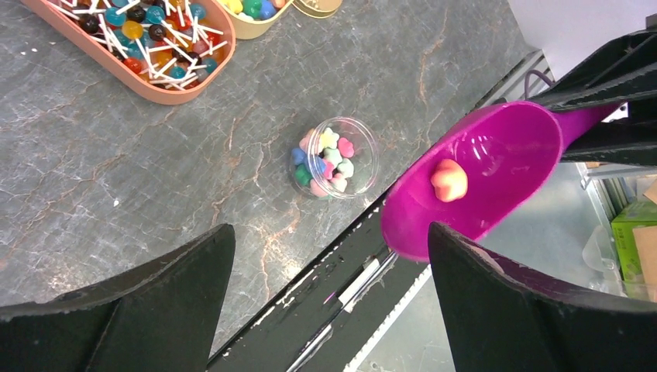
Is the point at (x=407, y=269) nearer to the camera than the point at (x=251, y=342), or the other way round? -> the point at (x=251, y=342)
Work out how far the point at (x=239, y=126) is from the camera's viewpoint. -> 0.340 m
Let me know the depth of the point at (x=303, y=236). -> 0.366 m
